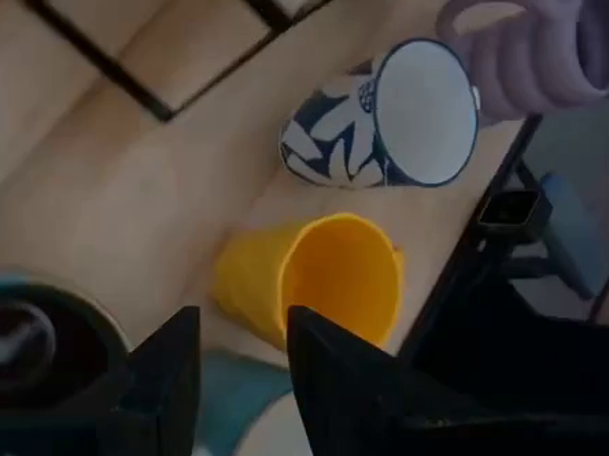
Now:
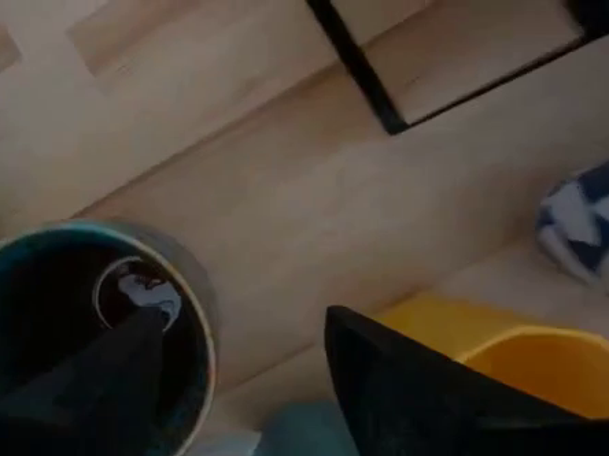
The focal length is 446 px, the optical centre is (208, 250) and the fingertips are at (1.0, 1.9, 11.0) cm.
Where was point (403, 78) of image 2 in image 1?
[159, 77]
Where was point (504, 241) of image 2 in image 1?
[271, 174]
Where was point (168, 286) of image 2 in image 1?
[27, 322]
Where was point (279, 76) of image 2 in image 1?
[54, 101]
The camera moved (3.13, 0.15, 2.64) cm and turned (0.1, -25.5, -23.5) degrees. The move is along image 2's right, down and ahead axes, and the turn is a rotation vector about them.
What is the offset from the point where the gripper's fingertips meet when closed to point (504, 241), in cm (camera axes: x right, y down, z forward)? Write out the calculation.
Same point in image 1: (271, 174)
Lens distortion: small, but the point shifts too little to triangulate reliably
Estimated depth ~ 25.3 cm
Right of the camera ~ 17.0 cm
Down from the camera ~ -0.5 cm
From the fingertips = (right, down, depth) - fingertips = (17.0, -0.5, 25.3) - (1.0, 1.9, 11.0) = (16.0, -2.4, 14.3) cm
Would the fingertips close on that exact spot? no
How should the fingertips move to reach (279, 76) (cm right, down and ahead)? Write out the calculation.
Same point in image 1: (54, 101)
Lens distortion: small
With the camera's turn undone = (54, 101) rotated by (-0.1, 25.5, 23.5) degrees = (323, 97)
Shift in x = 323 - 279 = 44 px
Pixels from centre = 323 - 208 = 115 px
Depth = (focal length * move right - pixels from centre * move ahead) / shift = (446 * 3.13 - 115 * 2.64) / 44 = (1395.98 - 303.6) / 44 = 1092.38 / 44 = 24.8 cm
Right of the camera = (x - centre x) * depth / focal length = (279 - 208) * 24.8 / 446 = 3.9 cm
Down from the camera = (y - centre y) * depth / focal length = (76 - 250) * 24.8 / 446 = -9.7 cm
From the fingertips = (right, down, depth) - fingertips = (3.9, -9.7, 24.8) - (1.0, 1.9, 11.0) = (2.9, -11.6, 13.8) cm
Would the fingertips close on that exact spot? no
